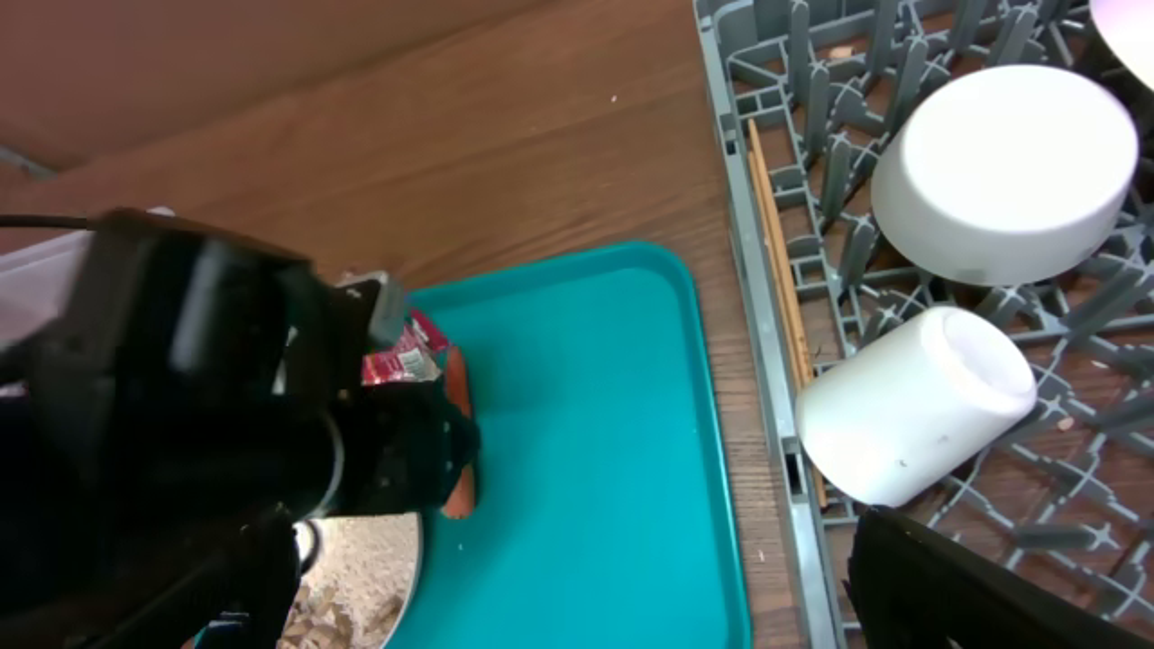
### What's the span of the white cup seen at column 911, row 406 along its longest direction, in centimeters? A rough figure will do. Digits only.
10

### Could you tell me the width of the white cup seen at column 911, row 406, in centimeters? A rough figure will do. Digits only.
7

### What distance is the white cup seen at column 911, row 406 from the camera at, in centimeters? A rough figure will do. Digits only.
25

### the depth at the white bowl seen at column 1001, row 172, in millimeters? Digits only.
283

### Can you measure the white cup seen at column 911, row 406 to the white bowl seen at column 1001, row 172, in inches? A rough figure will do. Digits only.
5

